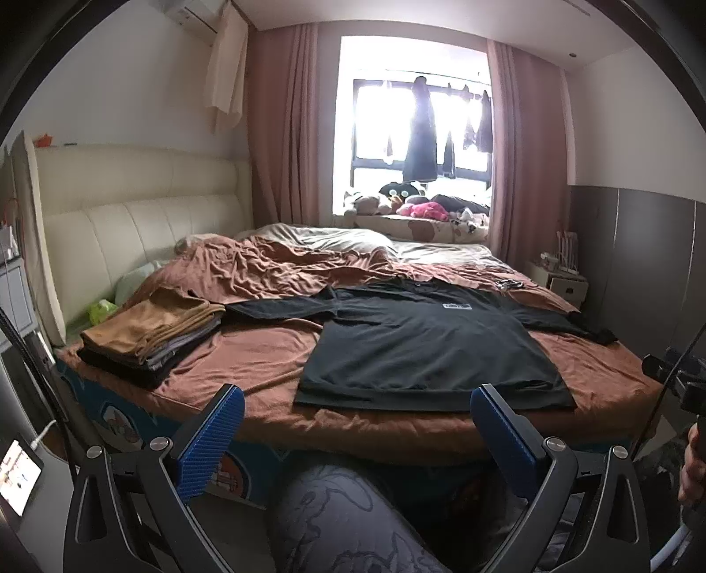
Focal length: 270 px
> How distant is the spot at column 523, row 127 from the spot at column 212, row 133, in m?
It comes to 2.220 m.
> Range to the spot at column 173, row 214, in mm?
1035 mm, roughly.
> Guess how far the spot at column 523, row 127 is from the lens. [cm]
I'd estimate 145.5 cm.
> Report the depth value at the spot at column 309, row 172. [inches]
Maybe 68.8 in.
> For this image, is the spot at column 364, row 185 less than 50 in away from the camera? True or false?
false
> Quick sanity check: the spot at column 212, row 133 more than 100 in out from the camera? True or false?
false
